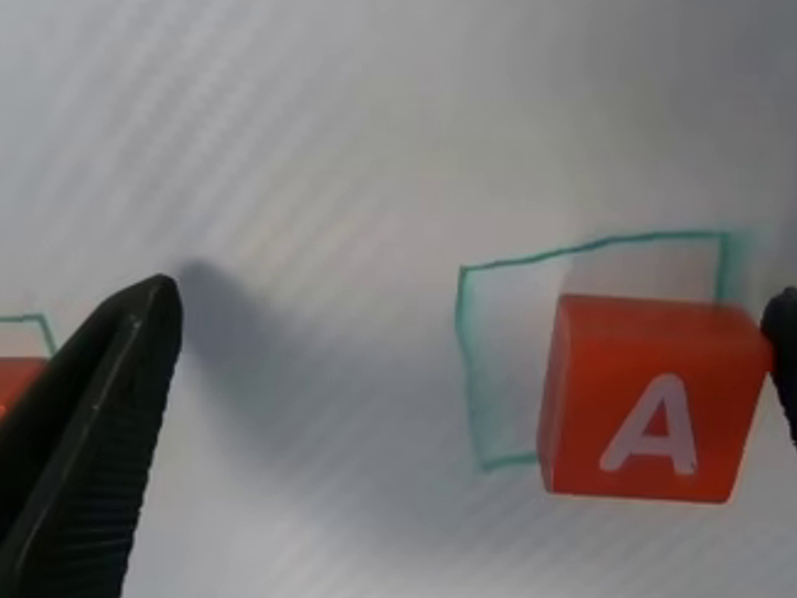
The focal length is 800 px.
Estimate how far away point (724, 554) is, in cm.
15.1
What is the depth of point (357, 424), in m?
0.141
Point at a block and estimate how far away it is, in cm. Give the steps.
Pixel: (660, 362)
Endpoints: (648, 497), (661, 300)
Size in pixels = sqrt((661 - 648)^2 + (497 - 300)^2) = 197 px
Real size ≈ 3.1 cm
Depth = focal length * real size / size in pixels = 800 * 3.1 / 197 = 12.6 cm
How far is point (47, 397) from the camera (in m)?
0.095
